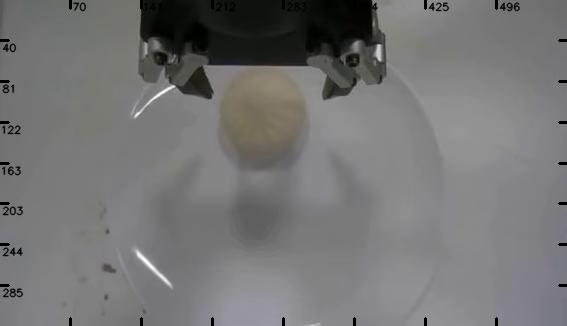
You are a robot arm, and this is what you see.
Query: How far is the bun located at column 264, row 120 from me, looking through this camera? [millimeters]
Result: Roughly 290mm from the viewpoint.
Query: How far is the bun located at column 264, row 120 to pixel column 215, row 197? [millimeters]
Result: Looks like 92mm.
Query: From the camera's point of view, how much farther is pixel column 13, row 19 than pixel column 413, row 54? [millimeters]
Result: 47mm, approximately.
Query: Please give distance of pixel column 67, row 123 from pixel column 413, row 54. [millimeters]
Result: I'd say 371mm.
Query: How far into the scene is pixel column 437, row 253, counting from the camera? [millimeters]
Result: 270mm, roughly.
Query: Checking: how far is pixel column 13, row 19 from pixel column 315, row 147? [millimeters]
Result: About 373mm, straight-line.
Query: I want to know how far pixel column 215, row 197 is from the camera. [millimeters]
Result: Close to 291mm.
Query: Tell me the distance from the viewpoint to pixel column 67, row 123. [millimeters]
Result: I'd estimate 315mm.
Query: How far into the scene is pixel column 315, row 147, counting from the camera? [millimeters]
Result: Estimated at 284mm.
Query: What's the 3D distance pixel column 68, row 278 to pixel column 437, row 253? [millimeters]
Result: Roughly 375mm in a straight line.
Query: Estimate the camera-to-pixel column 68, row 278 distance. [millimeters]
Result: The depth is 303mm.
